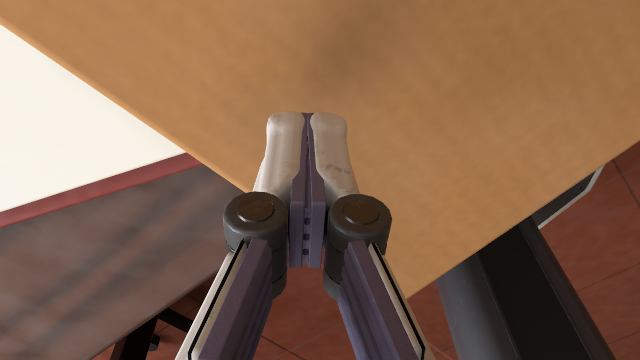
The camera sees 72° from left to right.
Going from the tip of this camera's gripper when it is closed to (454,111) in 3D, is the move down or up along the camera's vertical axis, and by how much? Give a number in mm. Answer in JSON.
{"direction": "up", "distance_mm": 25}

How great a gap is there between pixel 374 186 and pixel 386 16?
0.076 meters

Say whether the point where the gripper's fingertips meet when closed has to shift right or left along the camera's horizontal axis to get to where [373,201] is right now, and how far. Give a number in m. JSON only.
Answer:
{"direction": "right", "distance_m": 0.017}

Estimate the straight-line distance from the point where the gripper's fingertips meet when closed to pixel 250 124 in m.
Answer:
0.048

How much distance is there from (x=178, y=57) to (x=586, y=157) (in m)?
0.191

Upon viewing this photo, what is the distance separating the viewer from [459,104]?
0.605 ft

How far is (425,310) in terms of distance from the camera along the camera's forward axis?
1.669 m

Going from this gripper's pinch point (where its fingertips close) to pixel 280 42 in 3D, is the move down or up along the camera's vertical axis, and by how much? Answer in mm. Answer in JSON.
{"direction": "up", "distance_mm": 46}

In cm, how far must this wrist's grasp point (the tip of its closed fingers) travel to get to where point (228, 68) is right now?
5.3

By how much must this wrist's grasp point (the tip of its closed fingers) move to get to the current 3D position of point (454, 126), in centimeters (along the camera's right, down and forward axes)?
(6.3, -1.9, 5.4)

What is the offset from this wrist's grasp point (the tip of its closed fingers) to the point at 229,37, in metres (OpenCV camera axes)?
(-0.027, -0.046, 0.018)

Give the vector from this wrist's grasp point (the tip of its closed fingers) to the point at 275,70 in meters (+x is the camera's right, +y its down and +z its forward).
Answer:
(-0.012, -0.037, 0.027)

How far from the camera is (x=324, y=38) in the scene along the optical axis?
0.523 feet

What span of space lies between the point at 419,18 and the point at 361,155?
0.060 meters

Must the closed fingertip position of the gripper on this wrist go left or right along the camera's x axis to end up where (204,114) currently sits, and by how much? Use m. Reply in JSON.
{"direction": "left", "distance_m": 0.040}

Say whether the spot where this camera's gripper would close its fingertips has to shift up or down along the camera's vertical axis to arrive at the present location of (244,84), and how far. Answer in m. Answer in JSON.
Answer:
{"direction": "up", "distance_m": 0.032}

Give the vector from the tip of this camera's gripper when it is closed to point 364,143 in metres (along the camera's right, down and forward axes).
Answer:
(0.023, -0.012, 0.052)

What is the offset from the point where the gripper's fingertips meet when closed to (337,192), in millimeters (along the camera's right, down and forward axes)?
(9, 7, -27)

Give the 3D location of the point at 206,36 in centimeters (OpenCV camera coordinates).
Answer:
(-3.9, -5.0, 15.2)

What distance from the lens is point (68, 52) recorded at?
0.148m
